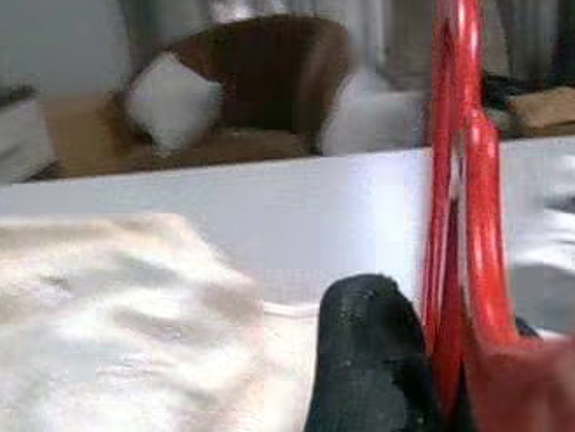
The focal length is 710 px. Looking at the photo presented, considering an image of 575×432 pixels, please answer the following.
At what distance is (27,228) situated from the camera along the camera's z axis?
0.445 m

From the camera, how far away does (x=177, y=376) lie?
32.9 centimetres

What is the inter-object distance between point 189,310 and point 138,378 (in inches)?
2.01

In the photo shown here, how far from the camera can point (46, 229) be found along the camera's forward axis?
1.470ft

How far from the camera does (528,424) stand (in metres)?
0.068

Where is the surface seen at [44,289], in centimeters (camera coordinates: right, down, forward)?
(-12.0, 3.7, 36.6)

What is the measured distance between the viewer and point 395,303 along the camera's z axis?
0.088 metres

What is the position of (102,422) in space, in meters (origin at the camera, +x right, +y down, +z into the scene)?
(-0.077, 0.086, 0.300)

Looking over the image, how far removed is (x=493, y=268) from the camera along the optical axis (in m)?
0.080

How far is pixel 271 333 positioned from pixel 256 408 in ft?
0.195

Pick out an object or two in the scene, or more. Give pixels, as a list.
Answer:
- red hanger (451, 140)

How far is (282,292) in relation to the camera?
47.8 centimetres

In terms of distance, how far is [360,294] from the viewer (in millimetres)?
89

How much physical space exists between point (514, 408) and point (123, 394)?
26.7 cm

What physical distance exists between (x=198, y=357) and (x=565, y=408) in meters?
0.292
